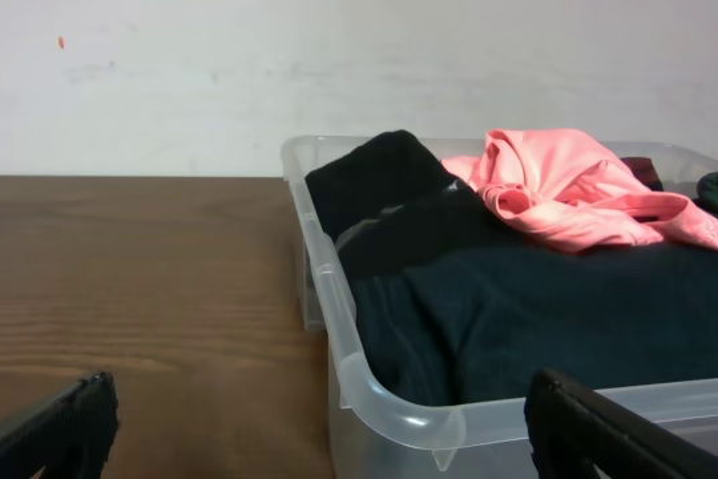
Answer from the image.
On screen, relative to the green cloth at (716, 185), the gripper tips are lower.
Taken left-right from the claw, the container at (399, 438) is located 3 centimeters right.
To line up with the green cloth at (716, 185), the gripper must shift right.
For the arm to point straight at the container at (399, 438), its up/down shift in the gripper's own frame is 5 centimeters down.
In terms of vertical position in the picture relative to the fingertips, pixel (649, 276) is further up.
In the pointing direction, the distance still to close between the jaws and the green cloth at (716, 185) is 23 centimeters.
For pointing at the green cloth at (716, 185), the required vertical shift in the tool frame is down.
